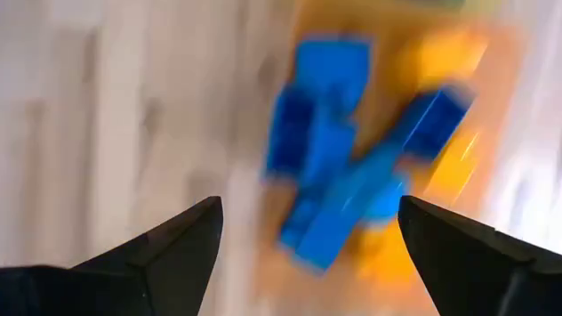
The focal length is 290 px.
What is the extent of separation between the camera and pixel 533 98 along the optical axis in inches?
11.78

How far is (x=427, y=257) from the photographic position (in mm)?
87

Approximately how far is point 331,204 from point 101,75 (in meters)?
0.235

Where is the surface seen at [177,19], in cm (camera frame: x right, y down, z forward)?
(-9.5, -12.7, 26.5)

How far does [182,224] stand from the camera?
81mm

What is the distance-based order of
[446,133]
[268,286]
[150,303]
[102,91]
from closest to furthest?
[150,303] → [446,133] → [102,91] → [268,286]

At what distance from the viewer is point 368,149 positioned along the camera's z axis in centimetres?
28.8

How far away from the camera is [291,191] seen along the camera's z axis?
0.291 metres

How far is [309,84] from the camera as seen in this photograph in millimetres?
249

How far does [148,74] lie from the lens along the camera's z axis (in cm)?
26.8

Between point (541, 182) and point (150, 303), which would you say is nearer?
point (150, 303)

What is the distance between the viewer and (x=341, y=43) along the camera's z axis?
9.84 inches

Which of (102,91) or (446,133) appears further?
(102,91)

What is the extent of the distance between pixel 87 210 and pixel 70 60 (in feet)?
0.456

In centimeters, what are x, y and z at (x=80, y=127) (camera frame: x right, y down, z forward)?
(-18.6, -2.8, 27.0)

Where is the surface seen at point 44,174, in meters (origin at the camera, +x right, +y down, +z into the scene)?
(-0.221, 0.016, 0.272)

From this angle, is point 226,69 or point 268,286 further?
point 268,286

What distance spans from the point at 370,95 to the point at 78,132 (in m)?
0.279

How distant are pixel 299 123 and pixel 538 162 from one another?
0.960 feet

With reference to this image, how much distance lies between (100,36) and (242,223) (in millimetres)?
218

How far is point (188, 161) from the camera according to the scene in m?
0.281

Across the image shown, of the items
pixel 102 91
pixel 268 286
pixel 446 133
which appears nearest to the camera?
pixel 446 133

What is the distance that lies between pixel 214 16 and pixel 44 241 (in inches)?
10.58
